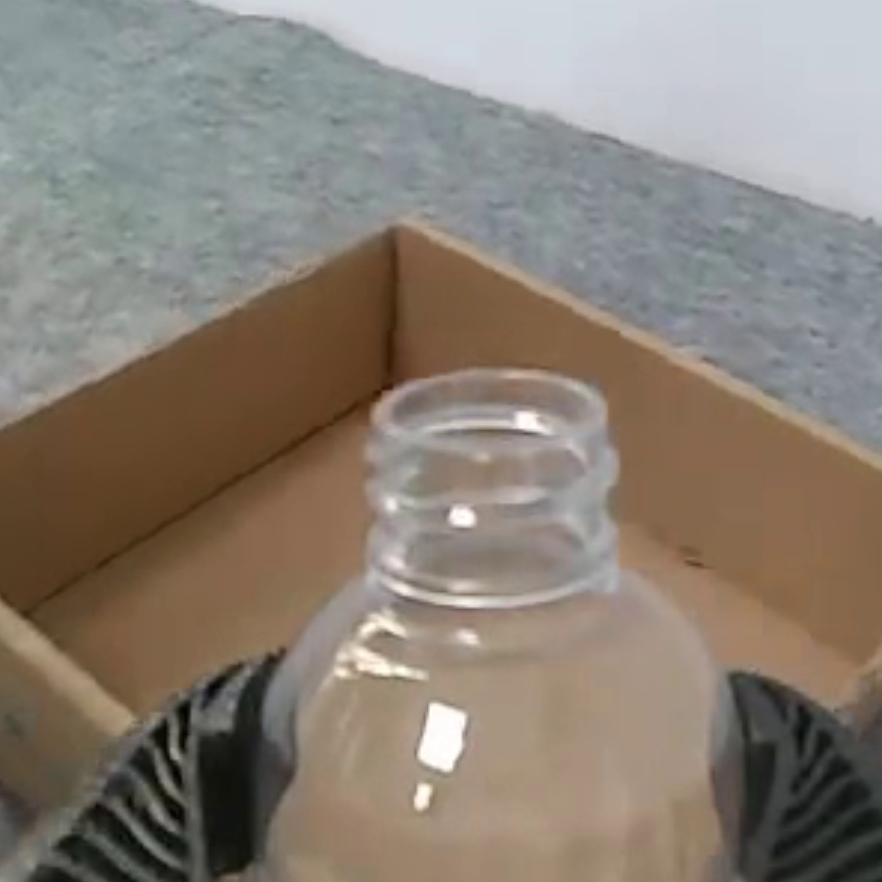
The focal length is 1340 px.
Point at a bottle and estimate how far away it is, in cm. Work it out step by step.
Location: (502, 770)
Endpoints: (263, 755), (737, 755)
Apparent size = 737 - 263 = 474 px
True size ≈ 4.0 cm
Distance from the camera = focal length × true size / apparent size = 1340 × 4.0 / 474 = 11.3 cm
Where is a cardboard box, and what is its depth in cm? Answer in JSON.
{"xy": [150, 531], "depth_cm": 34.7}
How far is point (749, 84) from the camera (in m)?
0.490
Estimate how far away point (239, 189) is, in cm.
49.9
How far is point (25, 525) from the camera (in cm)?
31.2
